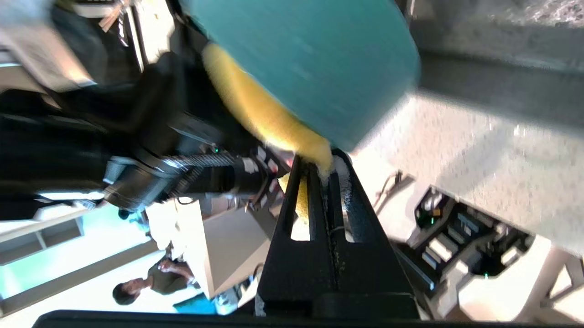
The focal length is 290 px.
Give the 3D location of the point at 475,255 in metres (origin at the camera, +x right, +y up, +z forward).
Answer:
(0.667, -0.336, 1.062)

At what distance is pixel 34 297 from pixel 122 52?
150.20 inches

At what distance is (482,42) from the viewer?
442mm

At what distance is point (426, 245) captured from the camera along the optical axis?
95.8 centimetres

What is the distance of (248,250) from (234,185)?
1.511 metres

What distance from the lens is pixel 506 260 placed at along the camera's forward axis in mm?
926

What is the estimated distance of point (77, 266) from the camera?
12.461 feet

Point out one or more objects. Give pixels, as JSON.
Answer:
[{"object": "bowl", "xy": [310, 58]}, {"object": "sponge", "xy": [269, 123]}]

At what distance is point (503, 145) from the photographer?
270 mm

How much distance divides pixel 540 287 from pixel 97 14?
1.632 metres

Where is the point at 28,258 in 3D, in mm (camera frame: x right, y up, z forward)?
(-3321, -1190, 3673)

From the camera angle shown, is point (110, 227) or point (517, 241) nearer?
point (517, 241)

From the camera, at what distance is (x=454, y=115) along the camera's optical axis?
298 millimetres

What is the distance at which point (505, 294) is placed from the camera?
908mm

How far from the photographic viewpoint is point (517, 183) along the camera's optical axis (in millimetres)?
270

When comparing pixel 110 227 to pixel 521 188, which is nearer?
pixel 521 188

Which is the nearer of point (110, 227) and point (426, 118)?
point (426, 118)

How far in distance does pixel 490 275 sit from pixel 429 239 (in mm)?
230
